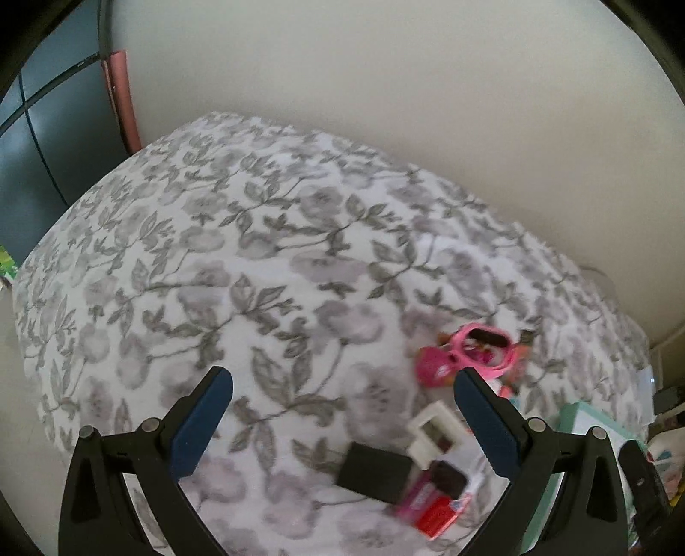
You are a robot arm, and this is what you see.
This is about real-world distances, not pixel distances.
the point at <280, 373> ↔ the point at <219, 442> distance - 3.3 inches
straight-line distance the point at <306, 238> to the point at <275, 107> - 16.8 inches
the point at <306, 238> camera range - 12.0 inches
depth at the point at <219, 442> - 7.1 inches
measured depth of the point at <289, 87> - 17.2 inches
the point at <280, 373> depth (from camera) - 8.6 inches
